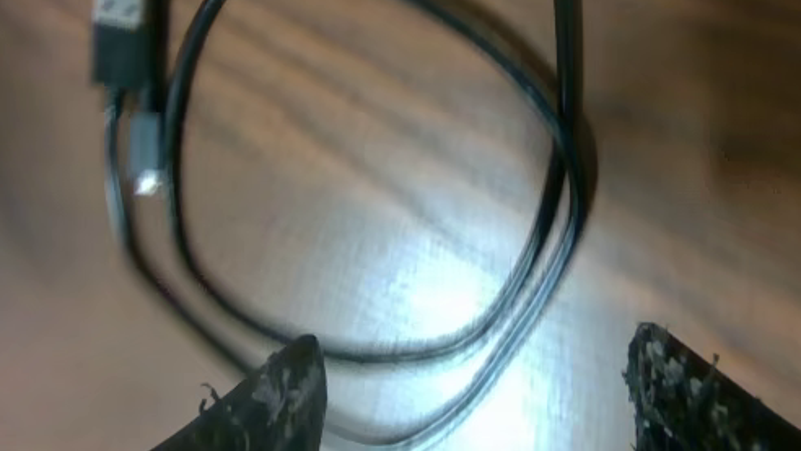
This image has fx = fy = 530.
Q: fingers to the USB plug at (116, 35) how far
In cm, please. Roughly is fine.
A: Roughly 17cm
